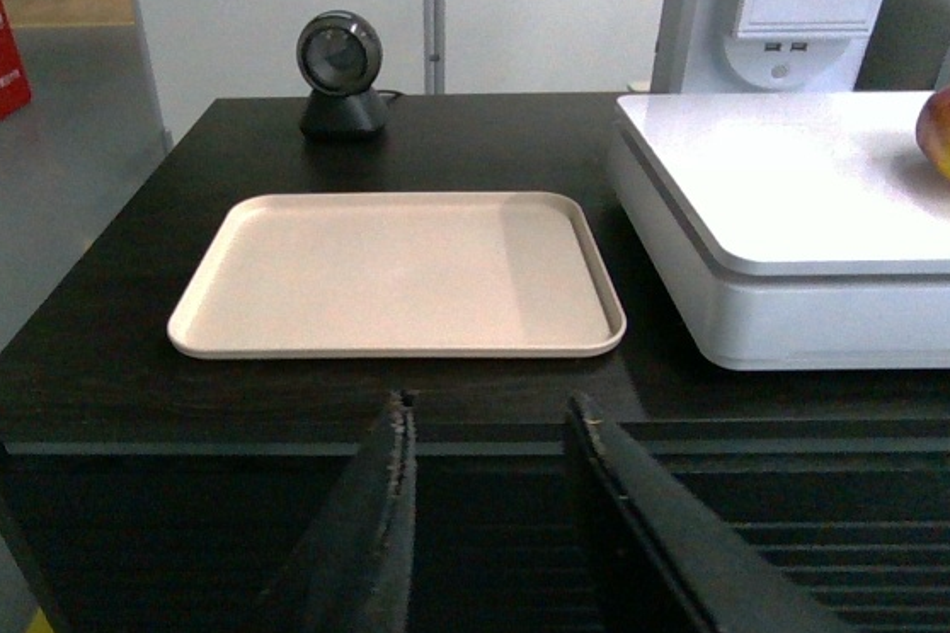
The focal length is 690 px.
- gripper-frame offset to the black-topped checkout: Left 17 centimeters / down 25 centimeters / forward 21 centimeters.
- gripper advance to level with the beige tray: 37 centimeters.
